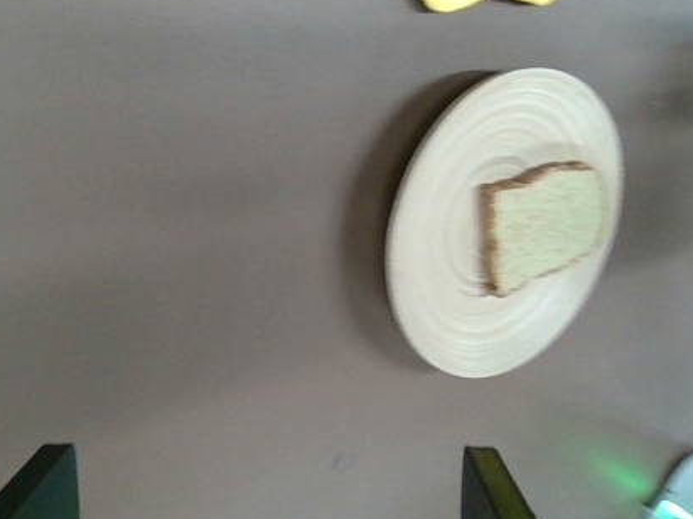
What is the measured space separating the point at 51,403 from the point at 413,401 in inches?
14.09

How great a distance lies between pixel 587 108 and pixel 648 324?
1.288ft

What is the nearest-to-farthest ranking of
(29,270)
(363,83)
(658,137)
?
(29,270)
(363,83)
(658,137)

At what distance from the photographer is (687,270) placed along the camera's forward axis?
2.994ft

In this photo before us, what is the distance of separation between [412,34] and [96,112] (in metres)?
0.268

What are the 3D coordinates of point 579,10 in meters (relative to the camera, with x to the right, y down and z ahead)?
(0.229, -0.246, 0.648)

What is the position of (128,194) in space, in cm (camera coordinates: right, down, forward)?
(-15.2, -4.5, 44.7)

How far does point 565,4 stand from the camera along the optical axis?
2.080 feet

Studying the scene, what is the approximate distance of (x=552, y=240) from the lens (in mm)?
661

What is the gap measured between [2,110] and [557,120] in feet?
1.574

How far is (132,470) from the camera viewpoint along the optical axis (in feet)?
1.687

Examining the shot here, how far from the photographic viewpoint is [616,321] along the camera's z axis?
84.9 centimetres

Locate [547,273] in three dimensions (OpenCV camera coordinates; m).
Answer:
(0.201, 0.014, 0.671)

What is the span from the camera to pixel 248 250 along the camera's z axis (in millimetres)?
516

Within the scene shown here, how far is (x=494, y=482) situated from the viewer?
13.2 cm

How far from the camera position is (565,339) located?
79.9cm

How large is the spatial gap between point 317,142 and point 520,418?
0.454 meters

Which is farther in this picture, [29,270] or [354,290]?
[354,290]

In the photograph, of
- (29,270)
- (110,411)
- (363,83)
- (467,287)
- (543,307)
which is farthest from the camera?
(543,307)

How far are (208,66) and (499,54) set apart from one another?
0.949 feet

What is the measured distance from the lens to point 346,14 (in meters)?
0.503

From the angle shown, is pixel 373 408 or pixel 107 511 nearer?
pixel 107 511

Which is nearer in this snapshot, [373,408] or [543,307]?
[373,408]
